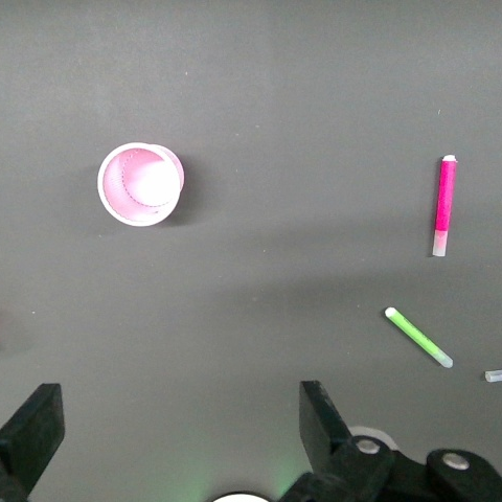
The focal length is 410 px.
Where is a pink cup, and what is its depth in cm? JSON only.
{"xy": [141, 184], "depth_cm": 53.3}
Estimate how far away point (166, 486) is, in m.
0.68
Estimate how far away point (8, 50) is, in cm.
49.4
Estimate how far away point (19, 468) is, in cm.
11.9
